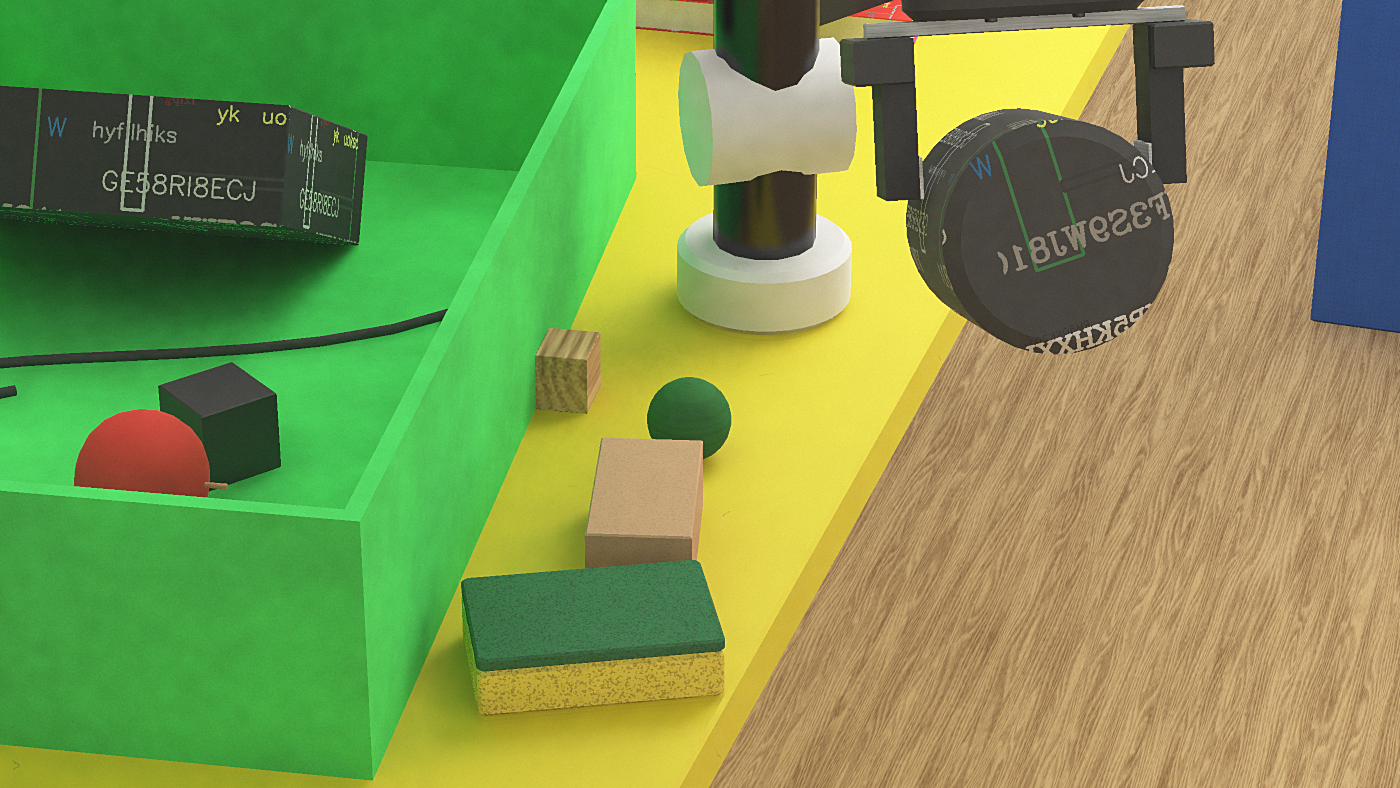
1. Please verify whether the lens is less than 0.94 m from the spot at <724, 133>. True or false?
False.
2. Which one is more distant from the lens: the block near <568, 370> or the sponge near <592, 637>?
The block.
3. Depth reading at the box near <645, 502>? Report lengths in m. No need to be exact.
1.5 m.
